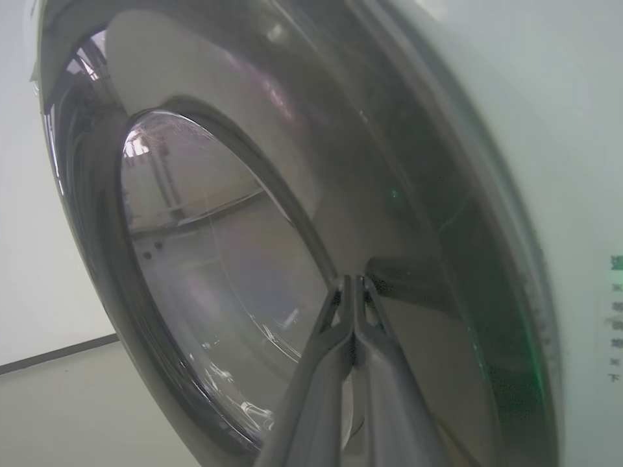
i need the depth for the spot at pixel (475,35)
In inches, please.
3.7 in

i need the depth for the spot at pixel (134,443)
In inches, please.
33.6 in

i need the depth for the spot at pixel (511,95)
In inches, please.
3.6 in

